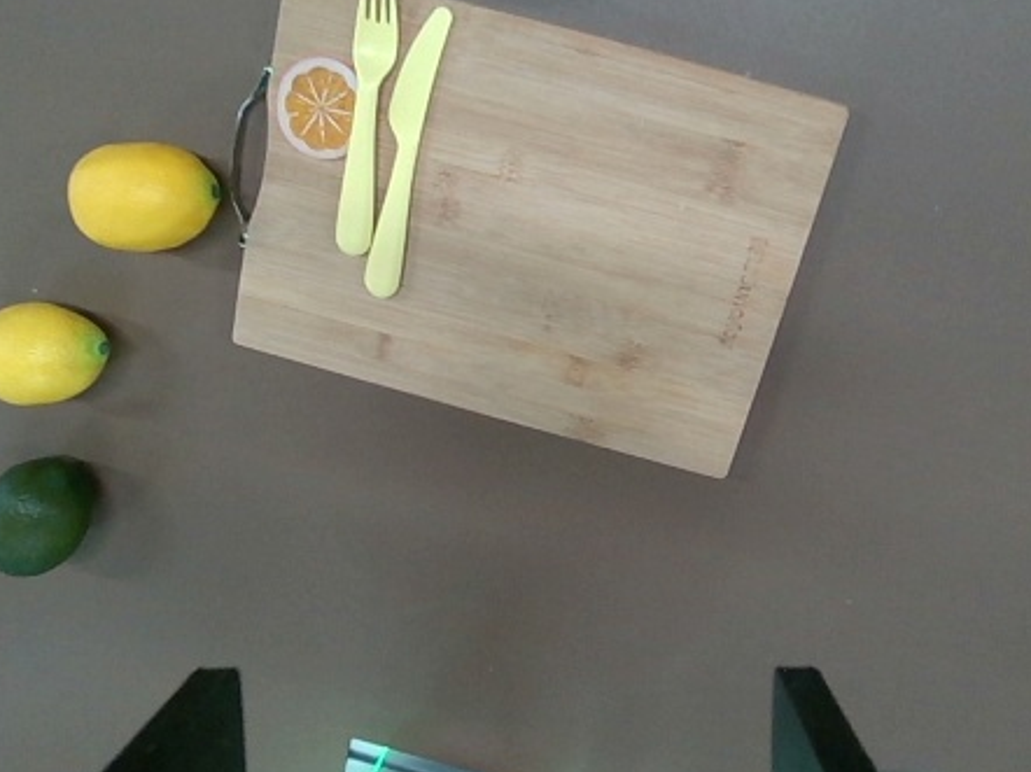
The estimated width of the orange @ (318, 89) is 0.045 m.
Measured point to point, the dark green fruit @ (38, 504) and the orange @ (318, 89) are 0.325 m apart.
